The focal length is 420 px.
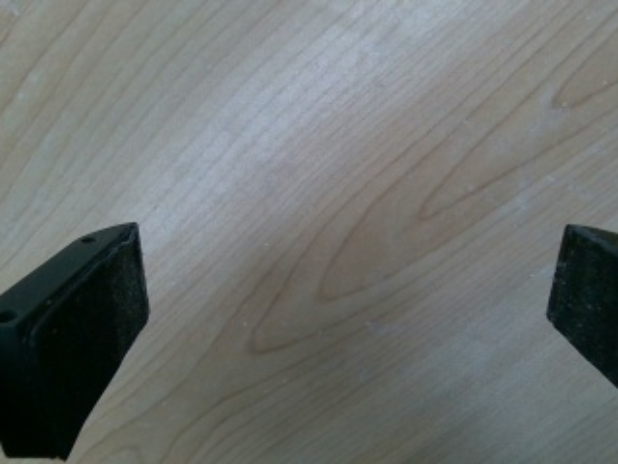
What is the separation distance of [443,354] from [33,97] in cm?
15.4

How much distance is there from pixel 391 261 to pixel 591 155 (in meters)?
0.07

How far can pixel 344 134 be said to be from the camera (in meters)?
0.13

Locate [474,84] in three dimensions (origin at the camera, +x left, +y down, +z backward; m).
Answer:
(-0.048, -0.043, -0.122)

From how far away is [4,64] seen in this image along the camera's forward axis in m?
0.14

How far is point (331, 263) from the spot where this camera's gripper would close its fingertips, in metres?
0.02

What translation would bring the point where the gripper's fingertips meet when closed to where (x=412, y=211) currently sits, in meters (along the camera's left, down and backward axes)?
(-0.023, -0.008, -0.014)

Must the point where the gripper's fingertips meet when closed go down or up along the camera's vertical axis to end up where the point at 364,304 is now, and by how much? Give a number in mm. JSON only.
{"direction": "down", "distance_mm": 20}

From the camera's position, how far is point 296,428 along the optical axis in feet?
0.44

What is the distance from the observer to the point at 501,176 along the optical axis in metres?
0.12

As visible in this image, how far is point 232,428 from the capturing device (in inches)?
5.33

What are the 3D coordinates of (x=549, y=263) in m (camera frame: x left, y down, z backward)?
(-0.070, 0.009, -0.123)

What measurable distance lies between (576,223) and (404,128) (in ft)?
0.19

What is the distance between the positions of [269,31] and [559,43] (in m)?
0.08

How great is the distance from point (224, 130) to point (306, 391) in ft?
0.28

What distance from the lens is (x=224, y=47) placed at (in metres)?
0.13

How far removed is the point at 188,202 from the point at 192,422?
0.07m

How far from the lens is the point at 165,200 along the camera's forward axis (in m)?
0.13

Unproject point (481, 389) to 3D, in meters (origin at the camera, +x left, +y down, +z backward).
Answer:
(-0.052, 0.048, -0.127)

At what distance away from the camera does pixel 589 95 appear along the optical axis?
4.71 inches

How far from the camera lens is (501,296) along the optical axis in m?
0.12

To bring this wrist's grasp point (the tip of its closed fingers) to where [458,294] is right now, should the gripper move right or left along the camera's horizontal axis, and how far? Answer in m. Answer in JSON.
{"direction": "right", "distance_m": 0.036}
